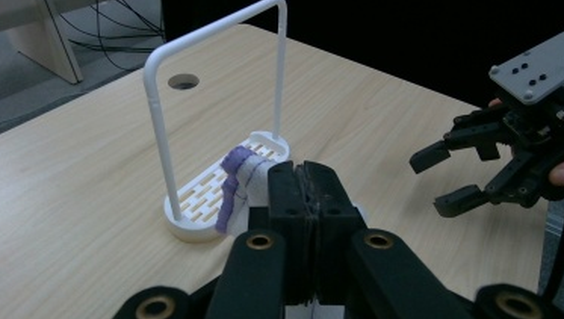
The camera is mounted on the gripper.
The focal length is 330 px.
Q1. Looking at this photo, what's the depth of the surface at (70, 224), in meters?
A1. about 0.320 m

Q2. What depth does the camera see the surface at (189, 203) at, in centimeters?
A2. about 33.8 cm

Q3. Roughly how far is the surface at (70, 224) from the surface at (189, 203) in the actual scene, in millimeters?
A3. about 119 mm

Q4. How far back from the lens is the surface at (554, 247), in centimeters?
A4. about 110.2 cm

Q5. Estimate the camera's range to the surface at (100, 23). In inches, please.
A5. about 76.9 in

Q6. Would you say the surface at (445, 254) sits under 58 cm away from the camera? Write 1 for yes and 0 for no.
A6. 1

